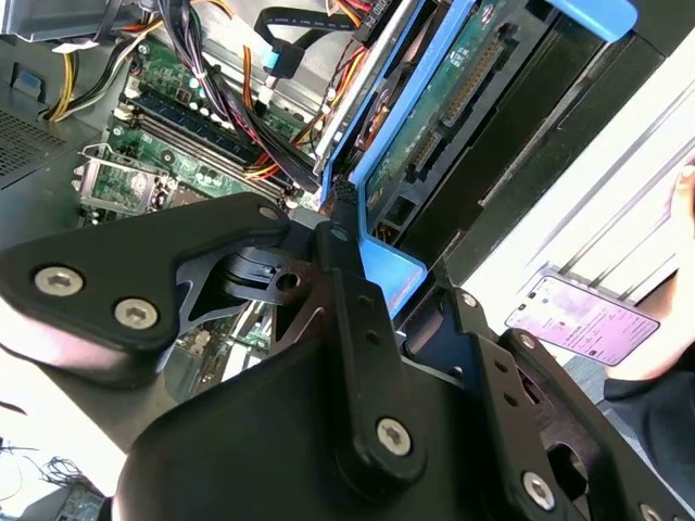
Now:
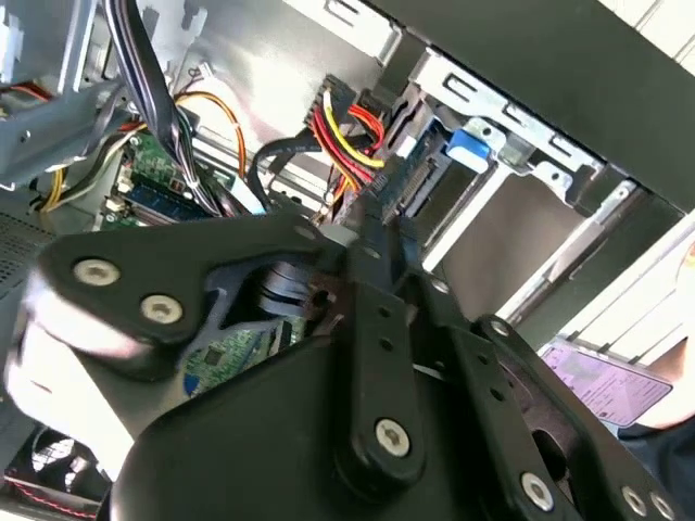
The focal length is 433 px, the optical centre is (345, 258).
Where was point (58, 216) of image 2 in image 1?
[65, 129]
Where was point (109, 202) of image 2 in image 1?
[117, 111]
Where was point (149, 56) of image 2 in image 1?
out of view
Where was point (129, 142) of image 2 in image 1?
[138, 50]
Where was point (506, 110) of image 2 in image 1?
out of view
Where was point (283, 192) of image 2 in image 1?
[286, 108]
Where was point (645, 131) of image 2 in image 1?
out of view
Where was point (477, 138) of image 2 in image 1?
out of view
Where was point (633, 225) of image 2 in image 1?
[617, 69]
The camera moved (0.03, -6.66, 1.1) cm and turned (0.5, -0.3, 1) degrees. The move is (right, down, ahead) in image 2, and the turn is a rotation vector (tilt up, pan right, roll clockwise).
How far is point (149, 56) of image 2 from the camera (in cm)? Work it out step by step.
Match in image 1: out of view, so can't triangulate
Depth by eye ~ 18.4 cm
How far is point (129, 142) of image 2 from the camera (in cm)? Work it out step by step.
Match in image 1: (138, 50)
Lens distortion: small
Corrected for the turn = (138, 50) rotated by (-0.5, 0.3, -1) degrees = (138, 59)
Shift in y = 59 - 142 = -83 px
Pixels from centre = 59 - 258 = -199 px
Depth = (focal length * move down - pixels from centre * move ahead) / shift = (433 * (-6.66) - (-199) * 1.1) / (-83) = (-2883.78 - (-218.9)) / (-83) = -2664.88 / (-83) = 32.1 cm
